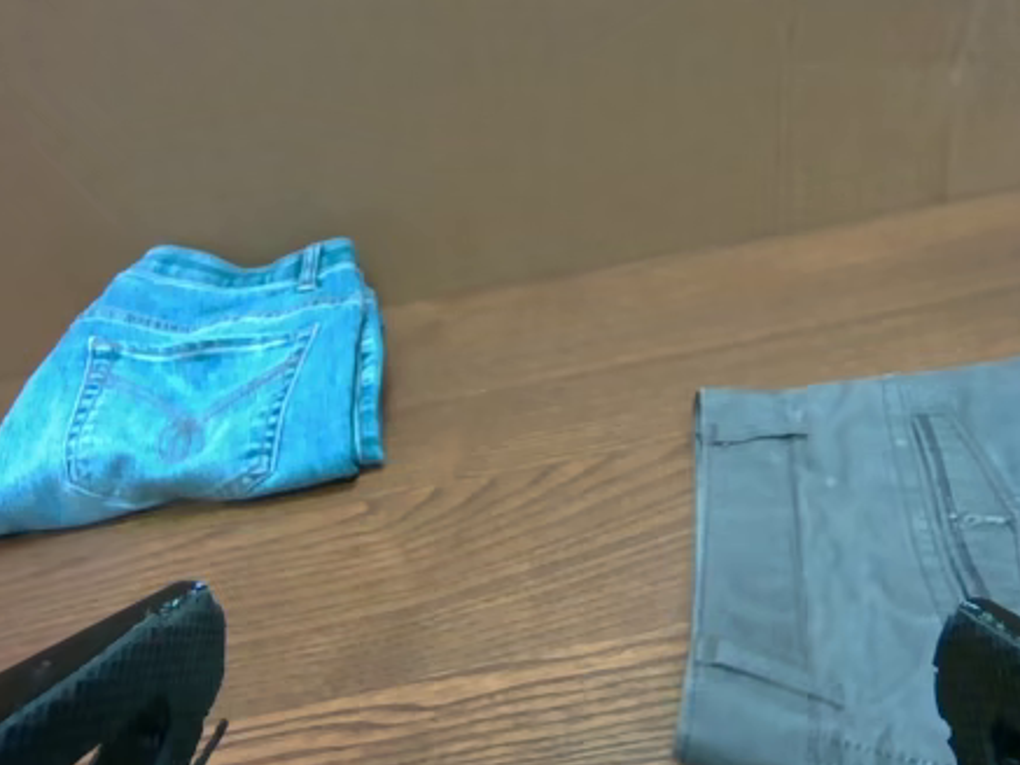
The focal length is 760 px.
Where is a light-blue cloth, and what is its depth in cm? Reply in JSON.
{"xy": [201, 392], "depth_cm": 45.2}
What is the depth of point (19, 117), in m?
0.51
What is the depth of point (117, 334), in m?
0.49
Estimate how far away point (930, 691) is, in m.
0.26
